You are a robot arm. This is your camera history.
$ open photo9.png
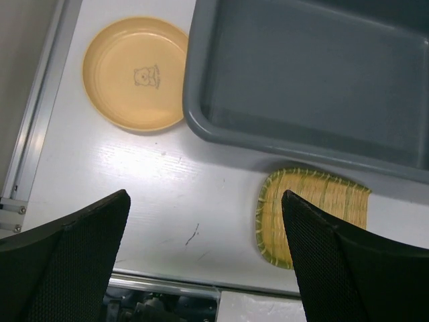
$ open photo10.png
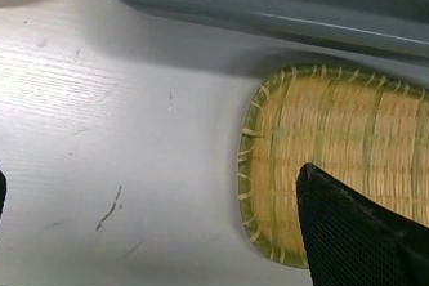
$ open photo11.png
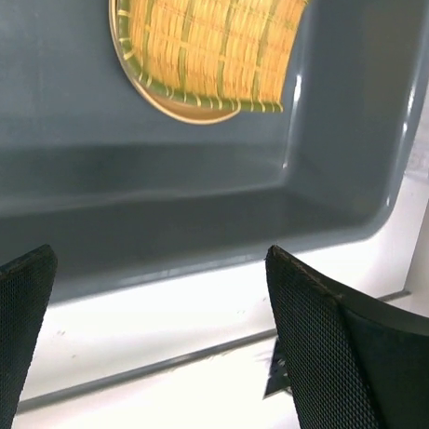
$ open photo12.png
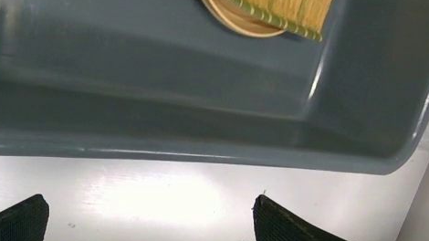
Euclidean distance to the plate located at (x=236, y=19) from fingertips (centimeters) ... 29
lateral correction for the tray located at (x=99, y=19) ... left
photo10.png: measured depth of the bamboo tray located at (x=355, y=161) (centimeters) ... 44
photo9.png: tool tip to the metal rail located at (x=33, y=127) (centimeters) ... 40
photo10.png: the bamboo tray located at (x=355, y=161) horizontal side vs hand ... right
